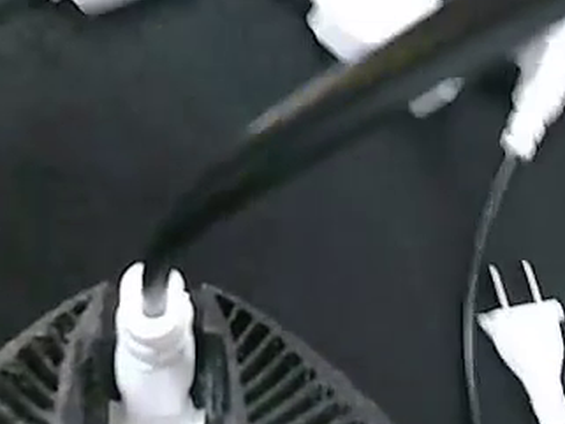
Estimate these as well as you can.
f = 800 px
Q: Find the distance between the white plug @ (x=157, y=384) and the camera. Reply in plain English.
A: Close to 12.4 cm.
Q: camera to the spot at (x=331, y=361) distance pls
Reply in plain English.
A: It's roughly 24.4 cm from the lens.
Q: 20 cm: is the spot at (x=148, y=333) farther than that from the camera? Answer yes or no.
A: no
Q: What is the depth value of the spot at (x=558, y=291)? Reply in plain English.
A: The spot at (x=558, y=291) sits about 27.3 cm away.
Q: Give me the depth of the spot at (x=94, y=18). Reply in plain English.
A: The depth is 24.9 cm.
